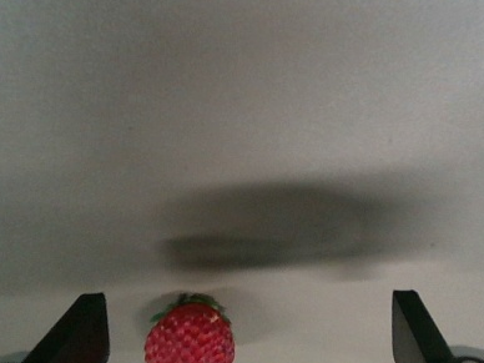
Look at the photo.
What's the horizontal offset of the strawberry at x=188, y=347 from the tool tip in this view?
The lateral move that lines the hand up with the strawberry at x=188, y=347 is 0.8in to the left.
